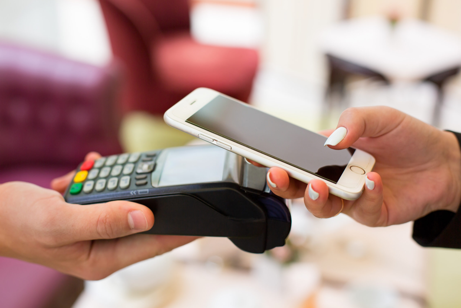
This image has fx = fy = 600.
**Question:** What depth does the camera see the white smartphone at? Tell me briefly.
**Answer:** 0.390 metres, roughly.

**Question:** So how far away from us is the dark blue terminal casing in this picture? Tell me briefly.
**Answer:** Estimated at 0.375 metres.

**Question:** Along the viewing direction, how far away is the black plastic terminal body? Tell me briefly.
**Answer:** Roughly 0.378 metres from the viewpoint.

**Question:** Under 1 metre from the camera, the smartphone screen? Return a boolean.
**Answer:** True

